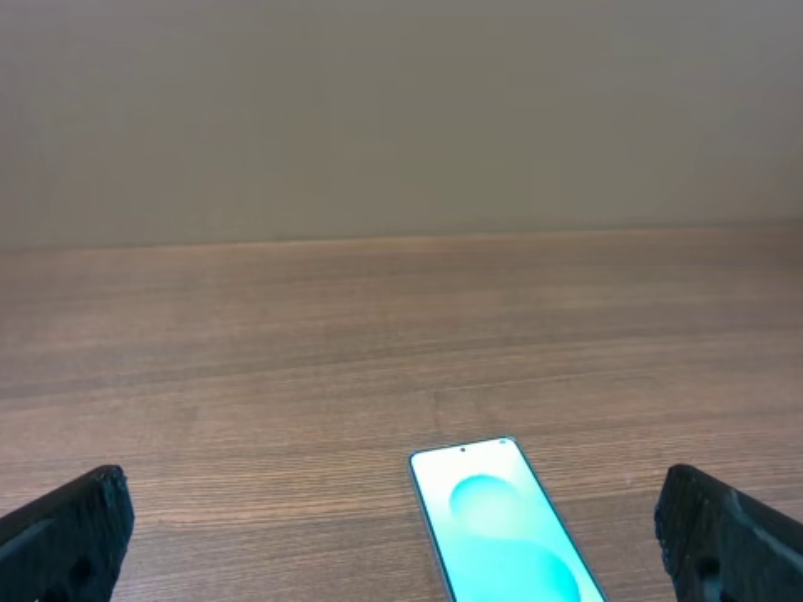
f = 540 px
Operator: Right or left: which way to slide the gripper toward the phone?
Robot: right
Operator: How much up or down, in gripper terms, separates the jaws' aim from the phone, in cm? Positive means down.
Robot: 16.0
